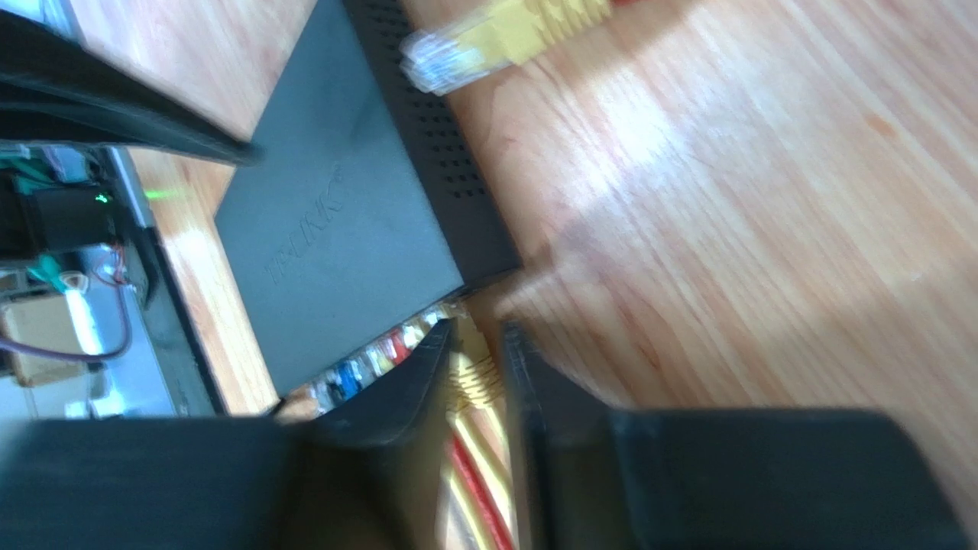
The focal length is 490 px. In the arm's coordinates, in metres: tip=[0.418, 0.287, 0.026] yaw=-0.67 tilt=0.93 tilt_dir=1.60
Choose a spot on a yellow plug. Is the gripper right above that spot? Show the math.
Yellow plug: at (473, 379)
Going straight down, the gripper lands at: (500, 322)
Error right in the image ~ -0.003 m
Error up in the image ~ -0.016 m
Image right, in the arm's axes = (cos(yaw), sin(yaw)) = (cos(-0.67), sin(-0.67)) = (0.784, -0.621)
Image up, in the arm's axes = (-sin(yaw), cos(yaw)) = (0.621, 0.784)
Move = error right * image right + error up * image up = -0.003 * (0.784, -0.621) + (-0.016) * (0.621, 0.784) = (-0.012, -0.011) m
Goal = tip + move = (0.418, 0.287) + (-0.012, -0.011) = (0.406, 0.276) m
Distance to move = sqrt((-0.012)**2 + (-0.011)**2) = 0.016 m
Lined up (within 0.02 m)? 0.016 < 0.02, so yes
